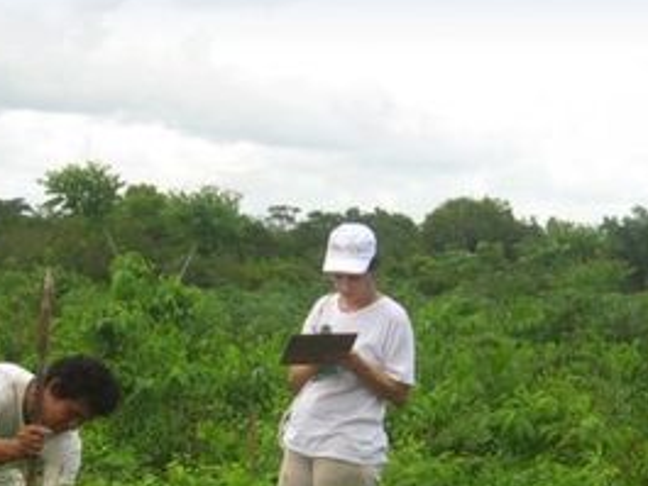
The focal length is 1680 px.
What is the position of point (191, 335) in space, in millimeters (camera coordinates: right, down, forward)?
(-837, 588, 10580)

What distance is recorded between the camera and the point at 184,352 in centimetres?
993

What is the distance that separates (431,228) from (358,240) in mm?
28295

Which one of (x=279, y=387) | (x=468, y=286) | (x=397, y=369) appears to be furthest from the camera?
(x=468, y=286)

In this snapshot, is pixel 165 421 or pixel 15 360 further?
pixel 15 360

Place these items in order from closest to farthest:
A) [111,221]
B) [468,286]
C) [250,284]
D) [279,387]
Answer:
[279,387], [468,286], [250,284], [111,221]

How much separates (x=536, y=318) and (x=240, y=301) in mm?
3718

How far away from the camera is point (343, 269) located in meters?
5.83

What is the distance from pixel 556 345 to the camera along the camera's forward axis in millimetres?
13928

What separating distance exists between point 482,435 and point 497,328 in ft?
17.2

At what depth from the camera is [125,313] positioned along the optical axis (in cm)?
950

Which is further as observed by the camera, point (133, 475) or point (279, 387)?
point (279, 387)

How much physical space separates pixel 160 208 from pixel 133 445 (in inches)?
874

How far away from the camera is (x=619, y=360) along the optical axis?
12549mm

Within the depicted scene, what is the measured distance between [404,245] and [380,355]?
81.4 feet

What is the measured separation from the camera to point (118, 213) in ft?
103

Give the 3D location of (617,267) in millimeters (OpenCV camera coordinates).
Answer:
(3399, 288, 19691)

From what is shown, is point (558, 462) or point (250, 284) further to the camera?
point (250, 284)

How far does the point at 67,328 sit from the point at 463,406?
2.43m

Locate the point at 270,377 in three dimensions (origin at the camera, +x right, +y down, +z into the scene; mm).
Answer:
(-331, 829, 10303)

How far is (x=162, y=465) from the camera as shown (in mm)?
8795

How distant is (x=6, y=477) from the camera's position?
5.21m

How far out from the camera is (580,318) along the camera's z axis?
1525 centimetres
